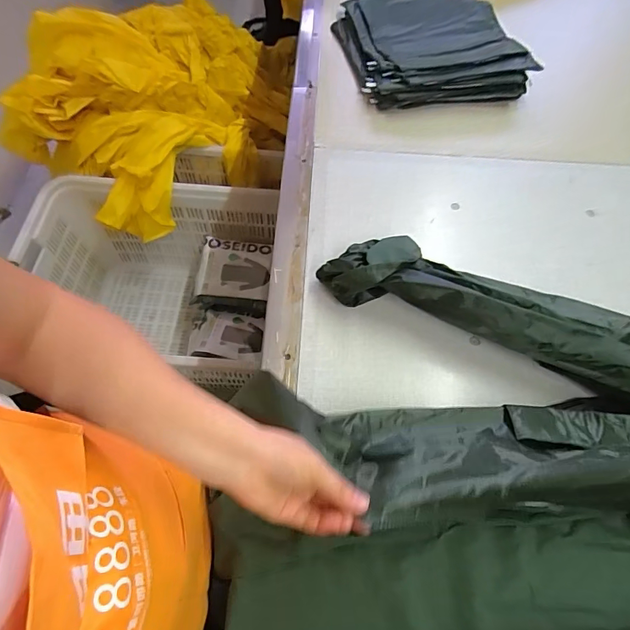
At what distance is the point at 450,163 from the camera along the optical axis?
2.353 ft

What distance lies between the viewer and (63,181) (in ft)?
4.038

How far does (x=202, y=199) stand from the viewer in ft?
4.058

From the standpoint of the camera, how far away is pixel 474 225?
0.655m

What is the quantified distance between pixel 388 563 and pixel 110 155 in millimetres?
1297

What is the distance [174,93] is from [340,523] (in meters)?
1.336

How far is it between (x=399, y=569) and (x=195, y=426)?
0.901ft

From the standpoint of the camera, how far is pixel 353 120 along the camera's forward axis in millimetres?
755

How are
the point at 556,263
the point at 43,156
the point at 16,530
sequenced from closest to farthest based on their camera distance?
1. the point at 16,530
2. the point at 556,263
3. the point at 43,156

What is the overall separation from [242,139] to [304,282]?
0.912 metres

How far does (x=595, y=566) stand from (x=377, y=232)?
1.624ft

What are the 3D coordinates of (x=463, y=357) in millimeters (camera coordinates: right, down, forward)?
(198, 58, 543)

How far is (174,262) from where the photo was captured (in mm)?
1470

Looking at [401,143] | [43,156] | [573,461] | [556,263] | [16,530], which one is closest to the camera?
[16,530]

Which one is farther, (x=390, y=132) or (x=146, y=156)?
(x=146, y=156)

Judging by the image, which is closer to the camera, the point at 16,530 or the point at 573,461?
the point at 16,530

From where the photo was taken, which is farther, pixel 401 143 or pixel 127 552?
pixel 401 143

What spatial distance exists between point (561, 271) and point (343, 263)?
13.90 inches

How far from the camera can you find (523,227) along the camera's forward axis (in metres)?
0.657

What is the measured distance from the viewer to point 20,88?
1159 mm

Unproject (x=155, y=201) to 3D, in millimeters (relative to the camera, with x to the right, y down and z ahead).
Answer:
(-468, -330, 1201)

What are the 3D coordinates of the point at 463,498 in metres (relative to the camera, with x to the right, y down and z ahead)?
(0.124, 0.153, 0.333)

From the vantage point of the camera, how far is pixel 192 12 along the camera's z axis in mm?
1352
